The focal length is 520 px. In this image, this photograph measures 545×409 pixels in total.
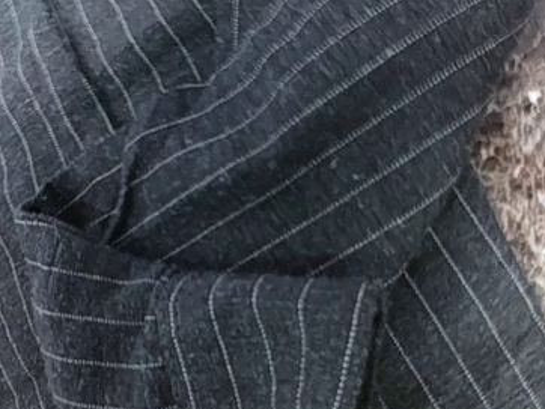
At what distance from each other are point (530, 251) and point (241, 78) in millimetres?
93

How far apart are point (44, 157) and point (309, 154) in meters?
0.090

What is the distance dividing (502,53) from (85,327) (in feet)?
0.448

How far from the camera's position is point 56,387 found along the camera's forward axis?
13.8 centimetres

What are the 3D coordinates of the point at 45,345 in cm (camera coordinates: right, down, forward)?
(-6.7, 4.1, 13.9)

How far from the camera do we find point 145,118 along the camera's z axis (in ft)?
0.497

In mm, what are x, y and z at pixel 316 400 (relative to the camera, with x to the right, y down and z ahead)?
(9, 45, 112)

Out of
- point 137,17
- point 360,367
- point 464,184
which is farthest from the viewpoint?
point 137,17

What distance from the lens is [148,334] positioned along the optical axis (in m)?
0.136

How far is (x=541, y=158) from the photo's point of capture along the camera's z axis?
129mm

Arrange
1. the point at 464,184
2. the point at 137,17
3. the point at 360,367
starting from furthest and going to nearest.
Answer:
the point at 137,17, the point at 464,184, the point at 360,367

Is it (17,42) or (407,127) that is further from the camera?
(17,42)

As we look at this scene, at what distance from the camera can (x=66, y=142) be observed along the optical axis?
6.24 inches

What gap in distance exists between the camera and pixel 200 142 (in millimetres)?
141

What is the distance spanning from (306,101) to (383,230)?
0.038 metres

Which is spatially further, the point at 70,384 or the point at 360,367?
the point at 70,384

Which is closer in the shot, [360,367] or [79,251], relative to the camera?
[360,367]

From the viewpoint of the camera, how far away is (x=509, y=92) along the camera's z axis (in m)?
0.133

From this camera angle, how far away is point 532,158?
130mm

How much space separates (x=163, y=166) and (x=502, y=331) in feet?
0.337

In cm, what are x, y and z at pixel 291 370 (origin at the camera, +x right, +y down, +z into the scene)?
(0.4, 3.9, 11.7)

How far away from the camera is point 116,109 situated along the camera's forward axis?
0.510 ft
